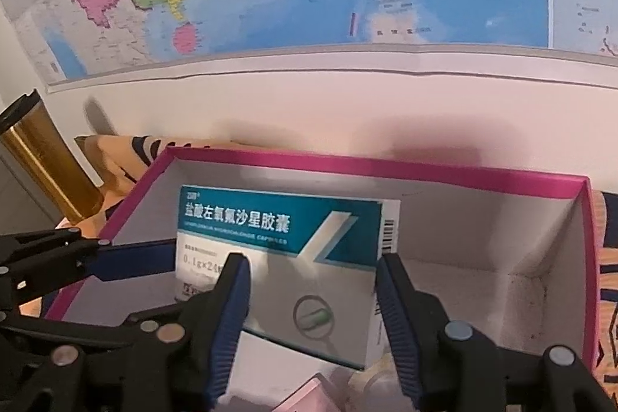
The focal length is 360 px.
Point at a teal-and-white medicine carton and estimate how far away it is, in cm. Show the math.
Position in the image: (313, 250)
Opposite edges: (279, 343), (290, 193)
Size in the image = sqrt((290 - 279)**2 + (343 - 193)**2) = 150 px
True size ~ 6.1 cm
Distance = focal length * true size / size in the image = 360 * 6.1 / 150 = 14.6 cm
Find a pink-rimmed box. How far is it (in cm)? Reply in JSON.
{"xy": [500, 245], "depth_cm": 19.9}
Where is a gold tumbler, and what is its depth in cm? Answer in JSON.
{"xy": [24, 127], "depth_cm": 34.6}
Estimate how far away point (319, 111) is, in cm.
27.7
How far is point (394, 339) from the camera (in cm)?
8.9
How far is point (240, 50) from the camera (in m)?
0.269
